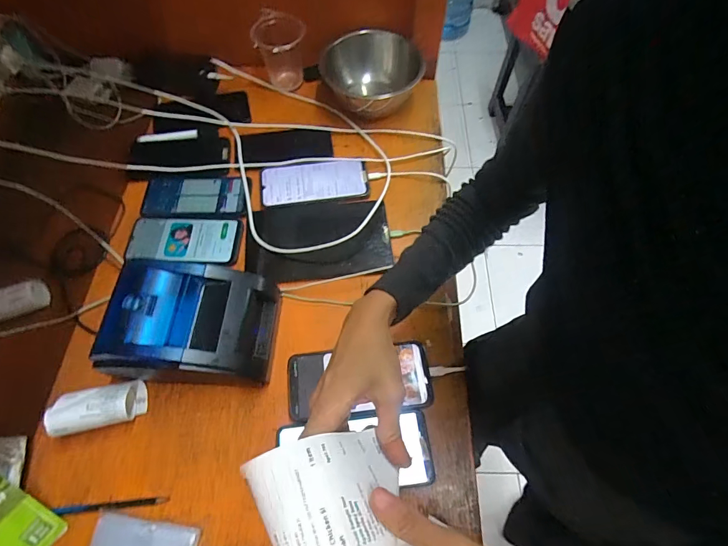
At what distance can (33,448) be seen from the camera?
1.446 feet

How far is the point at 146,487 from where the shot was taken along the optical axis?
42.6 centimetres

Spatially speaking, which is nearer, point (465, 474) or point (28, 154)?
point (465, 474)

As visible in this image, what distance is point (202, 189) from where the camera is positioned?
2.008 ft

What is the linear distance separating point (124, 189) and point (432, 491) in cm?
63.2

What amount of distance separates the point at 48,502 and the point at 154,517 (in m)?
0.118

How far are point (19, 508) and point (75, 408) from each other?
0.329 ft

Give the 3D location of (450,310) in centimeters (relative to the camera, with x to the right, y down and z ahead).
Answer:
(11.8, 5.0, 52.1)

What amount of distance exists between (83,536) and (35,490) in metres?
0.076

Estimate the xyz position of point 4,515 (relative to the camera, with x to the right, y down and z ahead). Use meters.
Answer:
(-0.357, 0.240, 0.382)

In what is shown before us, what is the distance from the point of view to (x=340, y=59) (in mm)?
695

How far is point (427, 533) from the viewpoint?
235 millimetres

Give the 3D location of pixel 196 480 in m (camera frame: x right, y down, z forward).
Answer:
(-0.188, 0.233, 0.431)

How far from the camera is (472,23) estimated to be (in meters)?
2.097

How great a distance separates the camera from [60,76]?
73.8cm

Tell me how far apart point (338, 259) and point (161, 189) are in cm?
31.3

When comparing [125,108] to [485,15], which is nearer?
[125,108]

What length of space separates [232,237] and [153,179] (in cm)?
18.9

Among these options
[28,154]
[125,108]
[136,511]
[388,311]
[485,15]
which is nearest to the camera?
[388,311]

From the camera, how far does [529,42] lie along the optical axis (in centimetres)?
139.4

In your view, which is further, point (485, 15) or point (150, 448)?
point (485, 15)

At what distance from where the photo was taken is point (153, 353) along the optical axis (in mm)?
398

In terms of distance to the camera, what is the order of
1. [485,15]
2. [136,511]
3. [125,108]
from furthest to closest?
1. [485,15]
2. [125,108]
3. [136,511]
